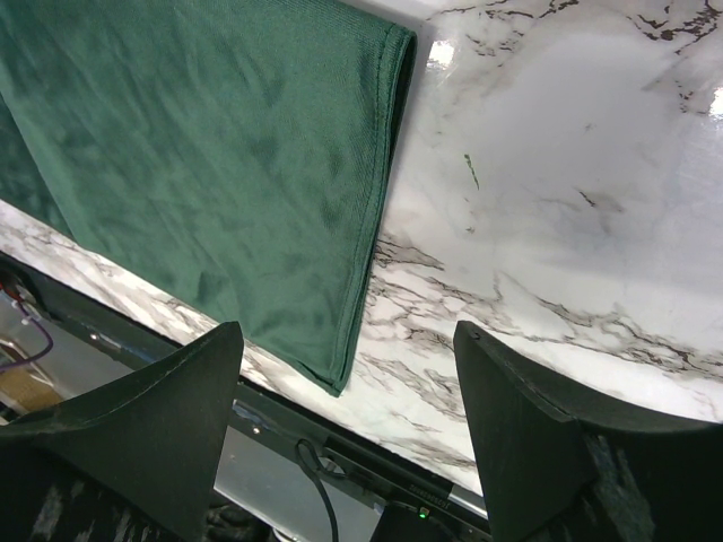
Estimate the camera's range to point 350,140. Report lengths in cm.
16.6 centimetres
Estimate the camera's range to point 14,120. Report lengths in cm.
27.4 centimetres
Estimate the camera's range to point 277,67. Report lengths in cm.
15.9 centimetres
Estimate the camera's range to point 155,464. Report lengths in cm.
8.8 centimetres
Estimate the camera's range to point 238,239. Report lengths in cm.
24.6 centimetres
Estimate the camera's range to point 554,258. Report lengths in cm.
15.8 centimetres
